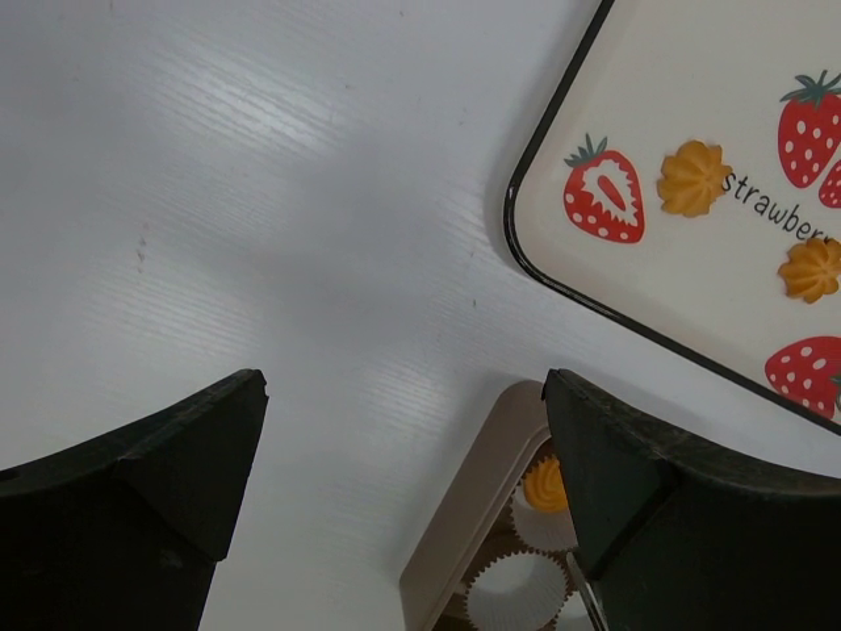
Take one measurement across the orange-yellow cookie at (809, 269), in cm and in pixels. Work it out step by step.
Actual span ≈ 4.2 cm
Endpoints: (809, 239), (809, 303)
Span in the image = 303 - 239 = 64 px
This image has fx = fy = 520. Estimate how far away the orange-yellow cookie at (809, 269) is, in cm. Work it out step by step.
Depth = focal length × actual span / span in the image = 520 × 4.2 / 64 = 34.1 cm
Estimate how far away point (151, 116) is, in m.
0.245
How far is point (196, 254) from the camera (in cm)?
26.7
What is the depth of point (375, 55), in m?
0.254
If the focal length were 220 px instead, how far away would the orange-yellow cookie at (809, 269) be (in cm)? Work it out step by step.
Depth = focal length × actual span / span in the image = 220 × 4.2 / 64 = 14.4 cm
